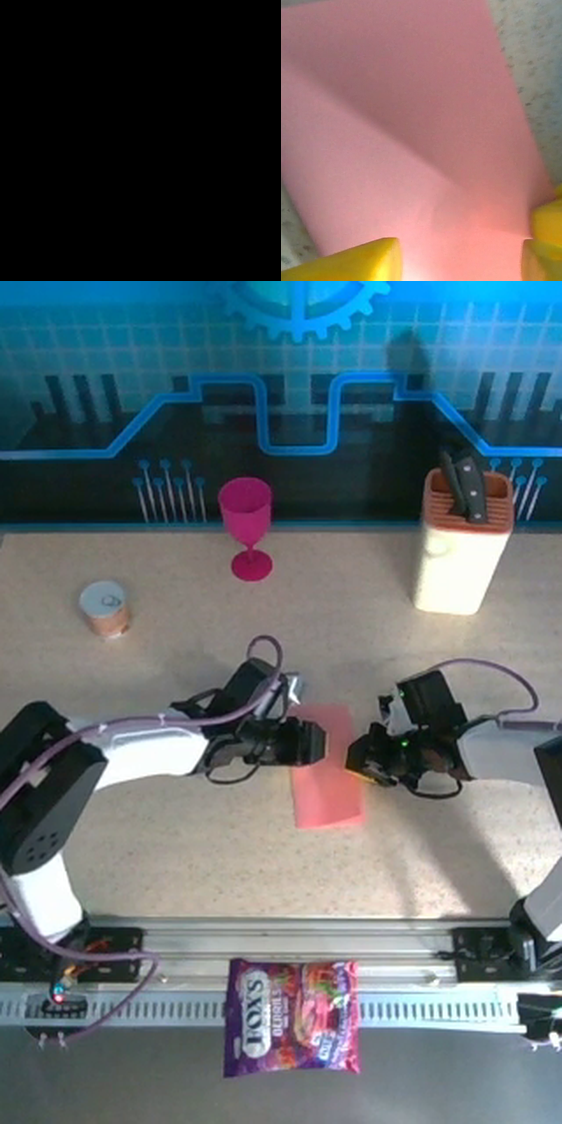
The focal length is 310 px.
What lateral and vertical jog brings the TCP onto the line toward the paper at (385, 102)? Round it.
left 3 cm and up 3 cm
Determine the axial distance between the fingertips and the paper at (385, 102). Round it.
~4 cm
